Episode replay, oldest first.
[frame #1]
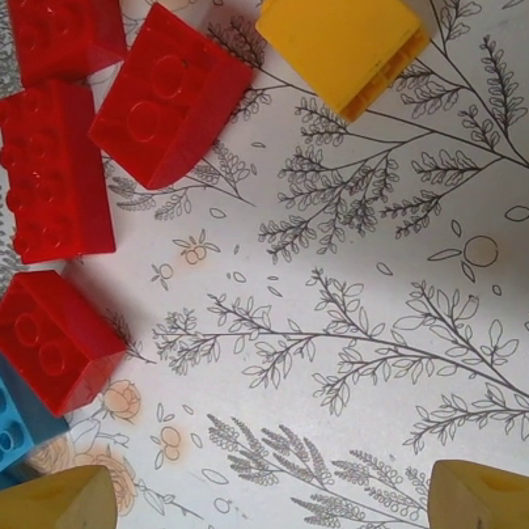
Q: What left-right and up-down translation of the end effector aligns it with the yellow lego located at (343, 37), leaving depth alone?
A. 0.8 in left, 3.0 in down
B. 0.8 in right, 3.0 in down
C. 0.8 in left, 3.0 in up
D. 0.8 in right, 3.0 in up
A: D
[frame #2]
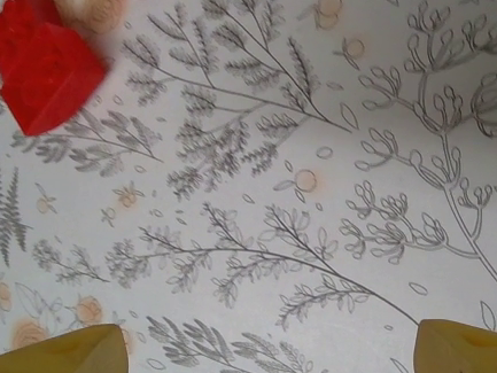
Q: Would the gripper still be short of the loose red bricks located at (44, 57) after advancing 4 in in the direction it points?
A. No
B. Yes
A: B
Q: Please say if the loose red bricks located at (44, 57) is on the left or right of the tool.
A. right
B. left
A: B
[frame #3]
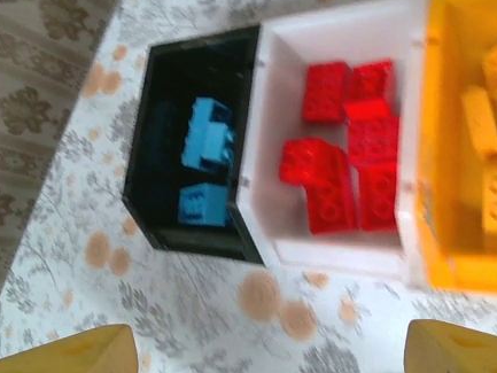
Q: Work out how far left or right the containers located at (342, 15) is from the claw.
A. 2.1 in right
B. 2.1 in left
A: A
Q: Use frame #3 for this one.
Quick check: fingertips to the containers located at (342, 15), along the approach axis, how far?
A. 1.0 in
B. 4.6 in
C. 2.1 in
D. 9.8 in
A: D
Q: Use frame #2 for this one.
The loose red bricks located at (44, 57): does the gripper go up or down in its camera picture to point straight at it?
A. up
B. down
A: A
